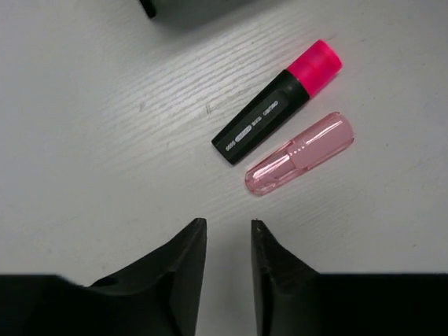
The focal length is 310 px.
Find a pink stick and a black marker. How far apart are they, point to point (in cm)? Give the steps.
Pink stick: at (299, 153), depth ≈ 22.0 cm
Black marker: at (264, 130), depth ≈ 21.7 cm
Difference across the image ≈ 3.0 cm
Depth difference = 22.0 - 21.7 = 0.3 cm
Distance = sqrt(difference across the image^2 + depth difference^2) = sqrt(3.0^2 + 0.3^2) = 3.0 cm
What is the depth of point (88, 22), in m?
0.216
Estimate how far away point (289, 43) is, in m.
0.223
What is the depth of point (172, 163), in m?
0.228
